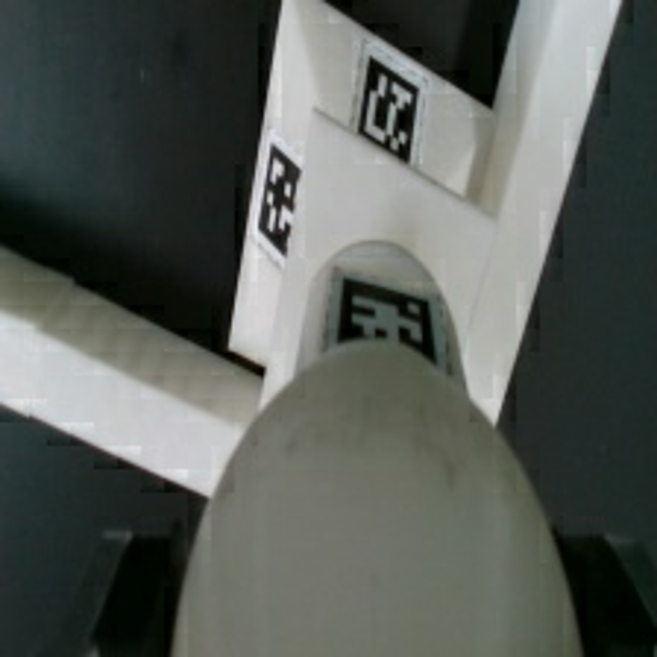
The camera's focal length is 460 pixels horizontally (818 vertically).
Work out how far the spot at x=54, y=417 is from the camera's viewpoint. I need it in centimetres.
approximately 17.1 cm
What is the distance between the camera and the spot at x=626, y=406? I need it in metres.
approximately 0.215 m
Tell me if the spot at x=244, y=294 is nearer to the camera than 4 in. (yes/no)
no
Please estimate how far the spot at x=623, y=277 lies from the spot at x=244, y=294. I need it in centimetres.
approximately 16.2 cm
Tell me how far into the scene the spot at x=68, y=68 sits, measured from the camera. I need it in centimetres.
approximately 17.6 cm
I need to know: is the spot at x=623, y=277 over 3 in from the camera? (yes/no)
yes
